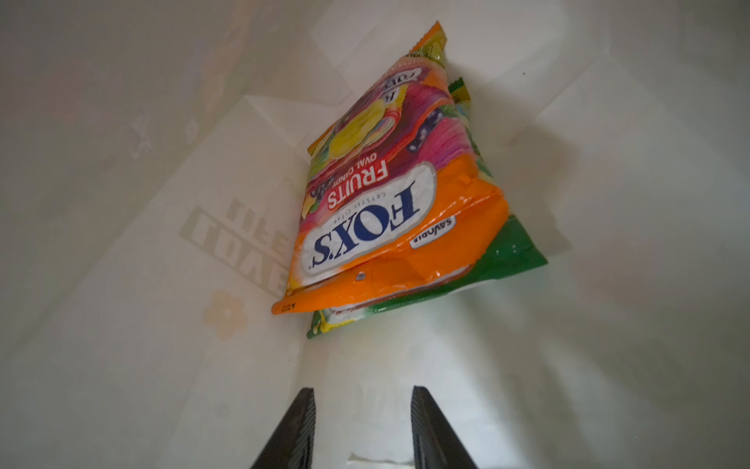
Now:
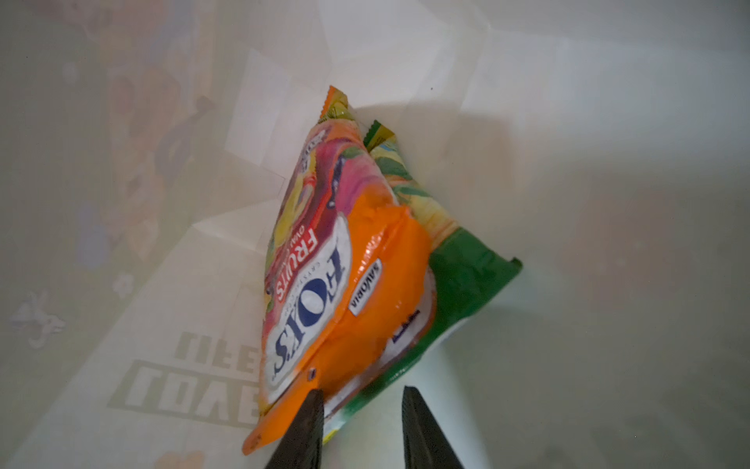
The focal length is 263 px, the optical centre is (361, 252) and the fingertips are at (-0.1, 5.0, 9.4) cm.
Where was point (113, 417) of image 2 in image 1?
[183, 245]
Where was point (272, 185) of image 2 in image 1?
[336, 93]
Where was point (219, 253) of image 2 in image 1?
[267, 140]
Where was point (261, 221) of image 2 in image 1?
[311, 123]
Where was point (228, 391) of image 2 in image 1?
[263, 262]
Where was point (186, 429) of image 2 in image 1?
[232, 278]
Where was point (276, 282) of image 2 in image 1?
[329, 191]
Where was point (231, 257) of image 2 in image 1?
[277, 146]
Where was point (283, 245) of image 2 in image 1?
[340, 159]
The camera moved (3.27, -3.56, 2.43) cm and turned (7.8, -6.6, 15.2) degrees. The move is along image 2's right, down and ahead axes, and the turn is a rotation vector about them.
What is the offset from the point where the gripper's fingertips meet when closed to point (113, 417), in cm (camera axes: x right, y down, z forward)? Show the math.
Match in image 1: (183, 245)
Lens distortion: small, but non-square pixels can throw off triangulation
Depth by eye ≈ 13.6 cm
Right of the camera ≈ -12.8 cm
Down from the camera ≈ 7.9 cm
From the fingertips = (right, down, depth) - fingertips = (-12.8, 7.9, 13.6) - (-0.1, 5.0, 9.4) = (-12.7, 2.9, 4.2) cm
Between the fingers? no
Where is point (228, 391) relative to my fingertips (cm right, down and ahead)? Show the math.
Match in image 1: (263, 262)
Lens distortion: small, but non-square pixels can throw off triangulation
Depth by eye ≈ 17.2 cm
Right of the camera ≈ -8.6 cm
Down from the camera ≈ 8.4 cm
From the fingertips = (right, down, depth) - fingertips = (-8.6, 8.4, 17.2) - (-0.1, 5.0, 9.4) = (-8.5, 3.4, 7.8) cm
Between the fingers? no
